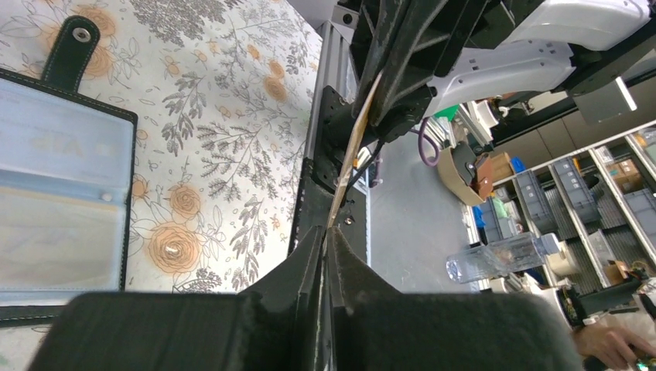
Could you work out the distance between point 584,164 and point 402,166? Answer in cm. About 405.4 centimeters
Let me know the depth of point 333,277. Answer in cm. About 8.7 centimeters
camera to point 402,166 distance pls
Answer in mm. About 659 millimeters
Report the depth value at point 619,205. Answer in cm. About 317.4 centimeters
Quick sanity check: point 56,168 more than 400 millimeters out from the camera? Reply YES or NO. NO
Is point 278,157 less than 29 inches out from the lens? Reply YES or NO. YES
